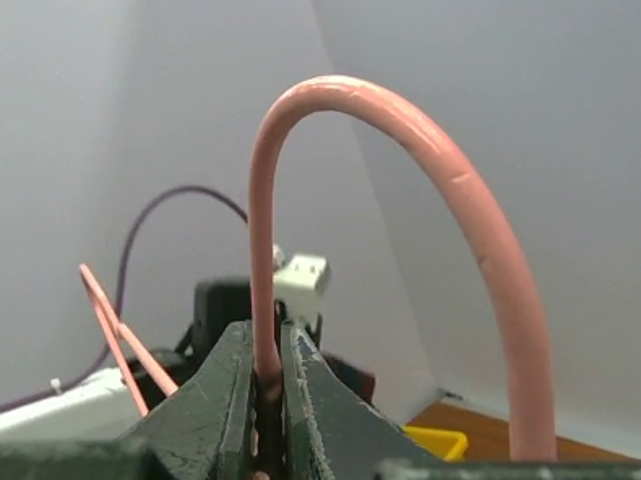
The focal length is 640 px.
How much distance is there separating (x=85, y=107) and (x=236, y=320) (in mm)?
438

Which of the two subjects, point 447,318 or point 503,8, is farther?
point 447,318

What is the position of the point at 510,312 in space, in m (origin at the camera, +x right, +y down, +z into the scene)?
(0.024, 0.009, 0.081)

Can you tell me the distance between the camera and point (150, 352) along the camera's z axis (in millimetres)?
567

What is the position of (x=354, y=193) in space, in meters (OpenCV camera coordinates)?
(0.056, -0.078, 1.094)

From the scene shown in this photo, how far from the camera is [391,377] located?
115.1cm

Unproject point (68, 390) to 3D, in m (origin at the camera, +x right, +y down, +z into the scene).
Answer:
(-0.211, 0.126, 0.517)

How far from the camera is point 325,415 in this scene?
0.290 ft

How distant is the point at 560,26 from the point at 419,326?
1.950 feet

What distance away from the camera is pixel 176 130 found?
91.1 cm

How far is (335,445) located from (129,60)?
882 mm

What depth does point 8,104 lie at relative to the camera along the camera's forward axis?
78.6 centimetres

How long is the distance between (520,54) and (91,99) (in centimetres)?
55.2

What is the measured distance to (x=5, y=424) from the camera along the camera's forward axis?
478 millimetres

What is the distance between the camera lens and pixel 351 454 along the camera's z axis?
0.075 meters

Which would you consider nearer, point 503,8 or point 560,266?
point 503,8

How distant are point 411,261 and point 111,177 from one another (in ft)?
1.730

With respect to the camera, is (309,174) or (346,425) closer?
(346,425)

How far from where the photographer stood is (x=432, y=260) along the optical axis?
107.4 centimetres

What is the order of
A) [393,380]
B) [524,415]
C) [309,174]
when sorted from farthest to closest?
[393,380], [309,174], [524,415]

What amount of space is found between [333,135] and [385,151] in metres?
0.090

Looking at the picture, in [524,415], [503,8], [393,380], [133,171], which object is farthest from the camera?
[393,380]

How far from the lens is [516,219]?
90.6 centimetres
